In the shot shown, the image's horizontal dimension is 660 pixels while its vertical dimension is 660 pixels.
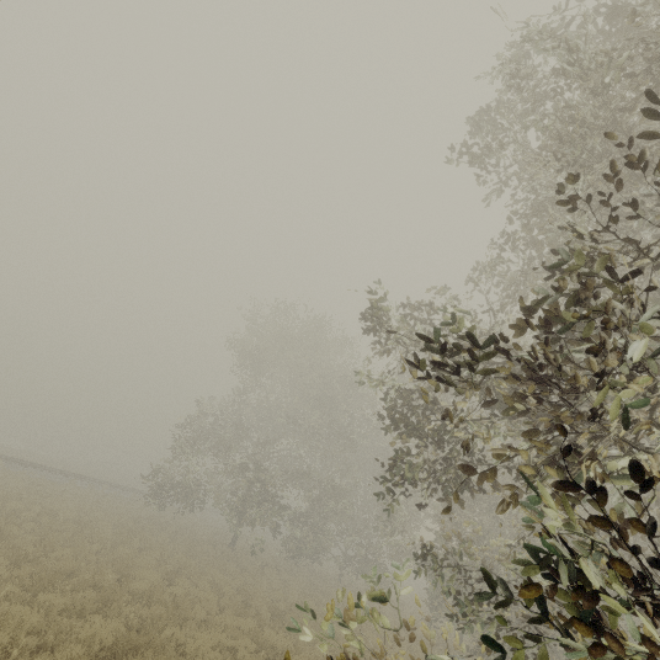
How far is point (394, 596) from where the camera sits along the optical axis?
105 ft

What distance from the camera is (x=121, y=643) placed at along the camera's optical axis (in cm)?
846

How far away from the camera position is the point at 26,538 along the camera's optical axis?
42.5 ft

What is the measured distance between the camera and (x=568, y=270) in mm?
2856

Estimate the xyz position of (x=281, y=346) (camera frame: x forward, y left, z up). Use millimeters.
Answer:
(26341, 3190, -1093)

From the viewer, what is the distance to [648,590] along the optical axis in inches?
72.1

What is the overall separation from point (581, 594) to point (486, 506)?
57.9ft

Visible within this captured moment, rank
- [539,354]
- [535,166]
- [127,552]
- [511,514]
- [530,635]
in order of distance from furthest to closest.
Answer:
1. [511,514]
2. [127,552]
3. [535,166]
4. [539,354]
5. [530,635]

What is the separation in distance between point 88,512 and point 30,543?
938 cm

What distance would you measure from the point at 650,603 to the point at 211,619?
1319cm

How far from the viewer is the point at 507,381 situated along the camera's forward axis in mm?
3689

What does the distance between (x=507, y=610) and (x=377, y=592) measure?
507 centimetres

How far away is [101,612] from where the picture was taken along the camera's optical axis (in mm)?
9401

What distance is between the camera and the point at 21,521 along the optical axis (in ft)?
49.0

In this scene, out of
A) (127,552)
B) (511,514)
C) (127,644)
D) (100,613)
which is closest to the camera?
(127,644)

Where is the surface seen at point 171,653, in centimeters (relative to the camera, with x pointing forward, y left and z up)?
(847, 333, -684)

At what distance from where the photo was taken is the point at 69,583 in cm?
1067

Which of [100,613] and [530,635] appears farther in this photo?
[100,613]

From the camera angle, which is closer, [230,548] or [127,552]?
[127,552]

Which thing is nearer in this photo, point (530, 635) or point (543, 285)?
point (530, 635)

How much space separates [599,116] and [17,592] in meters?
14.1

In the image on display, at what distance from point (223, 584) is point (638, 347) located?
720 inches

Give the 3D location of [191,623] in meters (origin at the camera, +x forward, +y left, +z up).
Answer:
(10.63, 3.66, -7.81)
